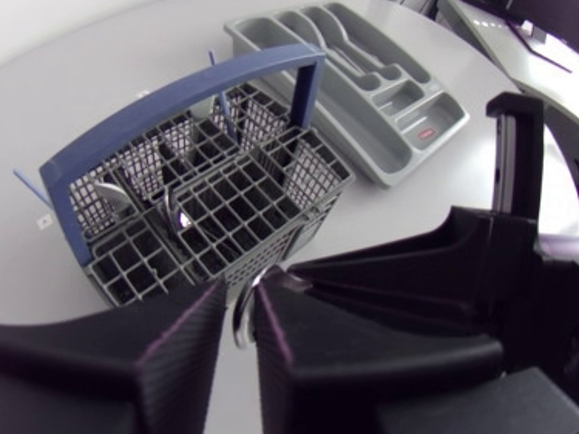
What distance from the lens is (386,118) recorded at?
46.7 centimetres

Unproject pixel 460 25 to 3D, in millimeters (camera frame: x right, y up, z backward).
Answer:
(640, 669, -1019)

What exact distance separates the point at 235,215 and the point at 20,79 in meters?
0.49

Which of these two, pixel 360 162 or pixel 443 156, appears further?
pixel 443 156

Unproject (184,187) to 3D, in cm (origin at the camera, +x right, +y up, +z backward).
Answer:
(-7.9, 2.2, -25.5)

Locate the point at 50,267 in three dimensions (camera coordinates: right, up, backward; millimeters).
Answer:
(-252, -59, -308)

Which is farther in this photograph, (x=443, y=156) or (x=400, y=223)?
(x=443, y=156)

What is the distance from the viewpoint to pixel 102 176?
0.812 ft

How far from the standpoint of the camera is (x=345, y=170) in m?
0.30

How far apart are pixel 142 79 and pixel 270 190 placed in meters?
0.34

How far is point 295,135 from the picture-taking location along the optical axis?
312 millimetres

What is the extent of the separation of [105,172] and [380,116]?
369 millimetres

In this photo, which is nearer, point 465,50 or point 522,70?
point 465,50

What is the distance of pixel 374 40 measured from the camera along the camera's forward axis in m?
0.60

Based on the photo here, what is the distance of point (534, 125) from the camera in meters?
0.11

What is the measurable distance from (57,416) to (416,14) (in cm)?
105.0

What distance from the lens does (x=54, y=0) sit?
0.43 meters

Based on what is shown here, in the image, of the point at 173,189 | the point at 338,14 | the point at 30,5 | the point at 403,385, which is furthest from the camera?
the point at 338,14

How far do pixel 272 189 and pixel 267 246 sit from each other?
0.05 m

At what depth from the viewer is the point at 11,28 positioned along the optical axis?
0.40m

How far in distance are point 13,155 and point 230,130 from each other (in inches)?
12.68

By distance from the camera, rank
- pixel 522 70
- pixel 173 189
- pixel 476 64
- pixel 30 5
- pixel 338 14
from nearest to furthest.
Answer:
pixel 173 189, pixel 30 5, pixel 338 14, pixel 476 64, pixel 522 70

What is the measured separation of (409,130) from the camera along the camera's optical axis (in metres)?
0.53
